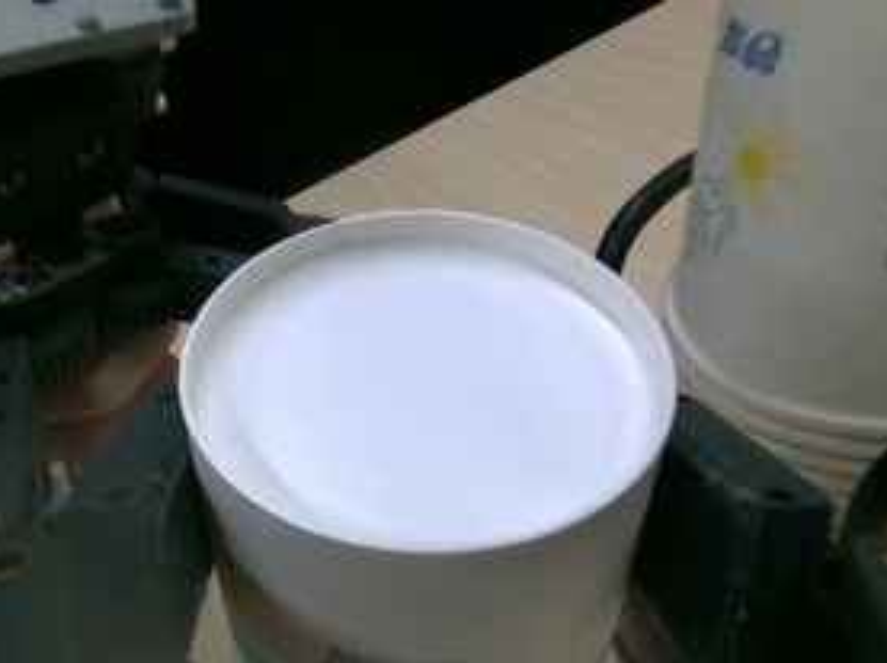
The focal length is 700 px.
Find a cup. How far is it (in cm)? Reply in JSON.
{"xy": [430, 389], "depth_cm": 7.7}
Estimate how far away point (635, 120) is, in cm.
42.4
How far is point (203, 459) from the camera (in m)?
0.071
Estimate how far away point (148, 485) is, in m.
0.072
